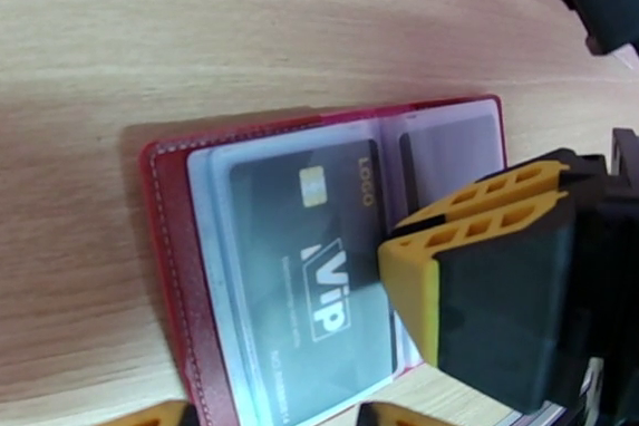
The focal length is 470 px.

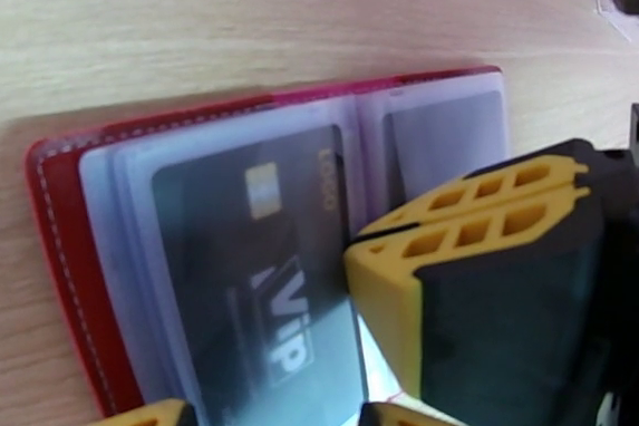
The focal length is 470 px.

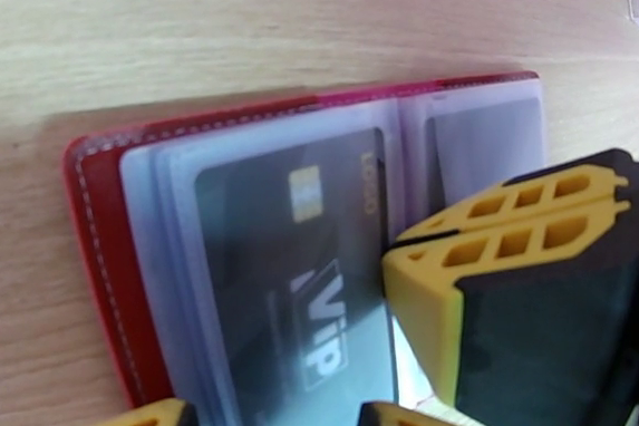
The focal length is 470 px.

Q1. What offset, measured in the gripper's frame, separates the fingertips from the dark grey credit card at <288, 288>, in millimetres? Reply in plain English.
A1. 2 mm to the right, 18 mm up and 23 mm forward from the fingertips.

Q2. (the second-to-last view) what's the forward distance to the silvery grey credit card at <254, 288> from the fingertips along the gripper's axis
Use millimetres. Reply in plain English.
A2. Close to 24 mm.

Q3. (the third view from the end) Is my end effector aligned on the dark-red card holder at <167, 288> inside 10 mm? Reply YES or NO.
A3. NO

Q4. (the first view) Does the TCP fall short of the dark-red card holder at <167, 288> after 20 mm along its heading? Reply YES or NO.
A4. YES

